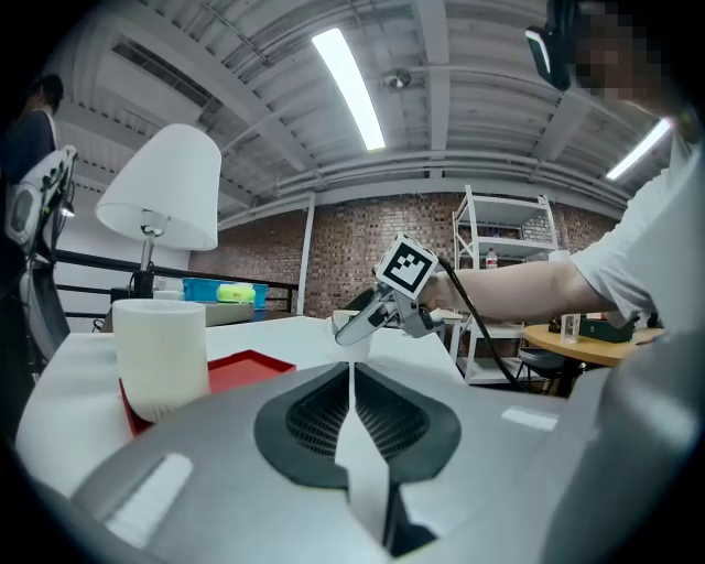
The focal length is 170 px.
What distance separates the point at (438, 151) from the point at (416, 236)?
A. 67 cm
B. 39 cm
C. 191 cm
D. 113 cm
D. 113 cm
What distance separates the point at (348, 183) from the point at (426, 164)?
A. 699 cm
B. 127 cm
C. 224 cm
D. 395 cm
B. 127 cm
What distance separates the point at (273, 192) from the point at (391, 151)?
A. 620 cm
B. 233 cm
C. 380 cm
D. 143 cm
B. 233 cm
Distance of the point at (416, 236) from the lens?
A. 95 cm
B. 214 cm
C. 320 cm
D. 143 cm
B. 214 cm
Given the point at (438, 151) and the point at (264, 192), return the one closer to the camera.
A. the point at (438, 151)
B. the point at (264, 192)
A. the point at (438, 151)
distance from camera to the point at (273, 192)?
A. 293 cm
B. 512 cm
A. 293 cm
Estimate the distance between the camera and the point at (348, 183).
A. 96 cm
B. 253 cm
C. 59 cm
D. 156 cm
B. 253 cm
